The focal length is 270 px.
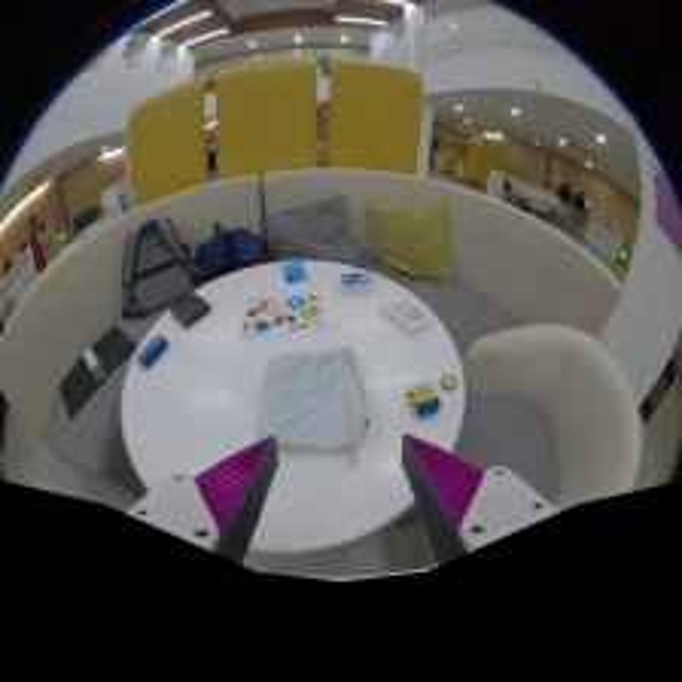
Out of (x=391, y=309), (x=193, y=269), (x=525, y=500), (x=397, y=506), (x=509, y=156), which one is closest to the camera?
(x=525, y=500)

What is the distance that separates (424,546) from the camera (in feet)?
2.680

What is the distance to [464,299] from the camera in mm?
1189

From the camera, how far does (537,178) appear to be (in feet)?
17.406

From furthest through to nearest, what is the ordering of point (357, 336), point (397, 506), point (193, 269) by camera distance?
point (193, 269), point (357, 336), point (397, 506)

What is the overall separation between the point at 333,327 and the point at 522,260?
1.004 metres

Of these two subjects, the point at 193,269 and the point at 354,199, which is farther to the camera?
the point at 354,199

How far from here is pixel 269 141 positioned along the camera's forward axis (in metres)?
1.105

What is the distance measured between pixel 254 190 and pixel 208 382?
1159 millimetres

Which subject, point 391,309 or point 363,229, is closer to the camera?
point 391,309

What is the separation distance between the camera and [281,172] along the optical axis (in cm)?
121.9

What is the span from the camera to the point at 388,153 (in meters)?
1.274

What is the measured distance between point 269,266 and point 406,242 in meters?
0.730

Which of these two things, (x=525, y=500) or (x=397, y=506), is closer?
(x=525, y=500)

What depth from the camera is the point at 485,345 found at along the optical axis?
694mm

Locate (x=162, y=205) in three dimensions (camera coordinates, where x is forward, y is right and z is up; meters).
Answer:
(1.019, -0.937, 0.706)

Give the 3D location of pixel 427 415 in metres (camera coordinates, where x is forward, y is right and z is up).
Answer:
(0.464, 0.160, -0.140)

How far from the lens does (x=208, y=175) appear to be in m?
1.187

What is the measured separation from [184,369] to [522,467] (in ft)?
3.050

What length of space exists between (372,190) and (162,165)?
1.253 meters

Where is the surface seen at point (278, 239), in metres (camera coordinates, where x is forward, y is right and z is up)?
(1.270, -0.321, 0.517)

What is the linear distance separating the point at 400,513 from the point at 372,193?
4.532ft

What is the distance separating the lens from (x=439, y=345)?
0.600 metres
